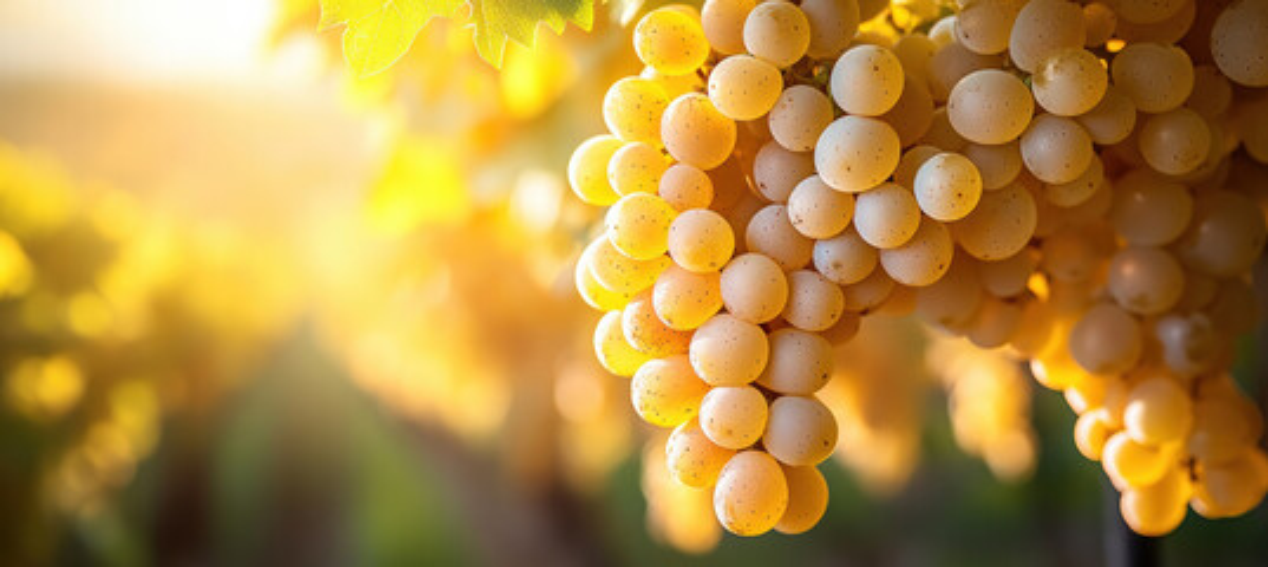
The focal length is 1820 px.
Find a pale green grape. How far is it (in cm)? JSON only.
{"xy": [858, 154], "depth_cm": 33.8}
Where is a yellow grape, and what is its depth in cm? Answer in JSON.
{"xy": [752, 494], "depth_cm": 33.7}
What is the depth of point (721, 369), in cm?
34.1
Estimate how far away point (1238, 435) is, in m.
0.412
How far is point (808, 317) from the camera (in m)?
0.350
